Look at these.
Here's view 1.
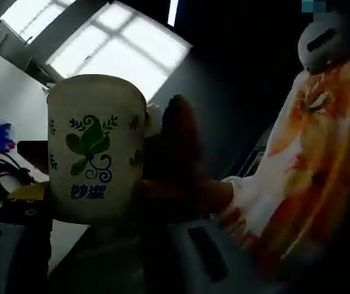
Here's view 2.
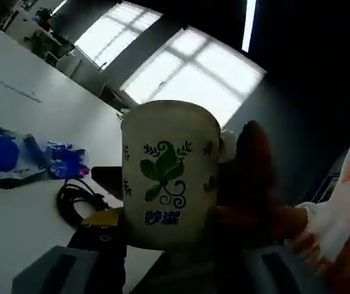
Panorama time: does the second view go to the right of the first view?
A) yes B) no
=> B) no
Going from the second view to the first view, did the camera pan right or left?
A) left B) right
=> B) right
